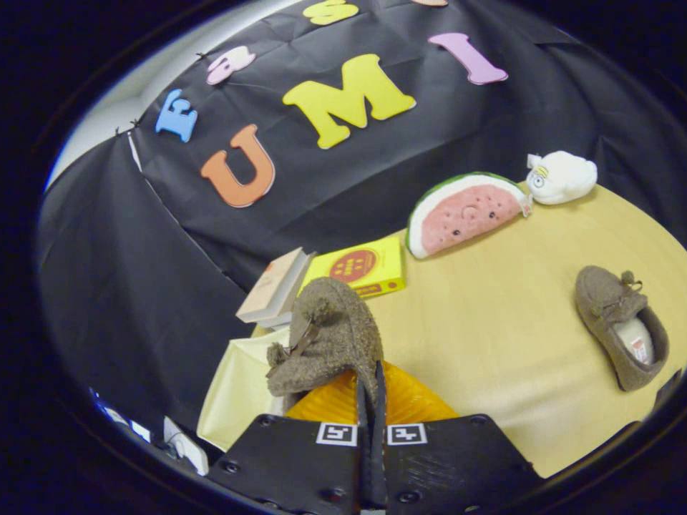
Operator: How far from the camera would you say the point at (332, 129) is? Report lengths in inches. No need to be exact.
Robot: About 26 inches from the camera.
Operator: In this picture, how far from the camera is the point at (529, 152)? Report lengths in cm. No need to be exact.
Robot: It's about 53 centimetres away.
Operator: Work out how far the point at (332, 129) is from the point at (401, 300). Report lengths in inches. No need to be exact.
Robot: Close to 25 inches.
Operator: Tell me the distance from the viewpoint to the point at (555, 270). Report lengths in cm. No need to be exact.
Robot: 27 centimetres from the camera.
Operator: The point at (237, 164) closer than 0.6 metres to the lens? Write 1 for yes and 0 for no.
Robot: 0
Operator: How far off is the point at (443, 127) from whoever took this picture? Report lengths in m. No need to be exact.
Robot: Roughly 0.57 metres.
